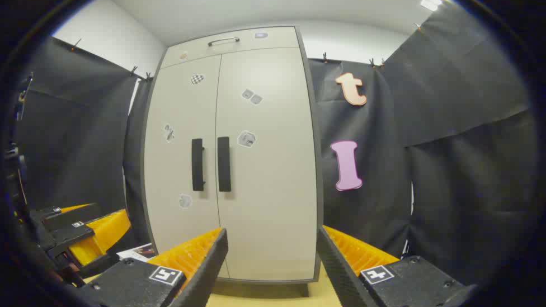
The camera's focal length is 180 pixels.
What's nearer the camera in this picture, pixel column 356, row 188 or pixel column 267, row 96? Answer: Pixel column 267, row 96.
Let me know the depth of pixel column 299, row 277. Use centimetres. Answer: Around 40.3 cm.
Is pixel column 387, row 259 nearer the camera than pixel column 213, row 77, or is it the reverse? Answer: Pixel column 387, row 259.
